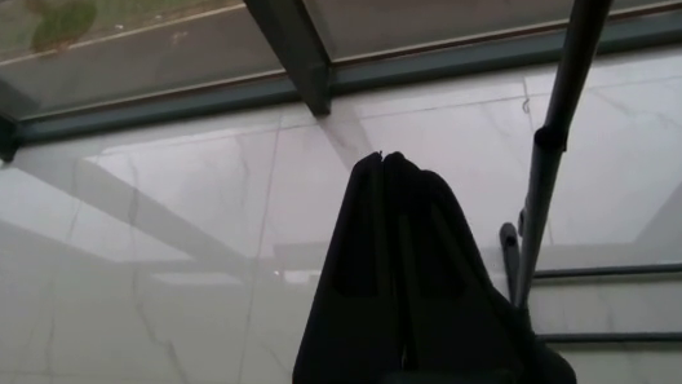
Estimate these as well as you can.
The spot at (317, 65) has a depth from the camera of 115.8 cm.
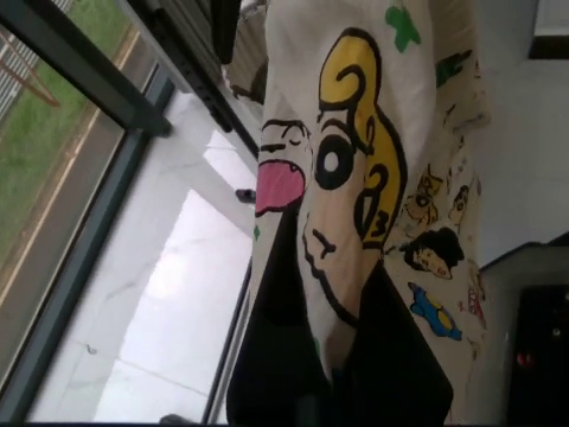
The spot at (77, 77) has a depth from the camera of 128.1 cm.
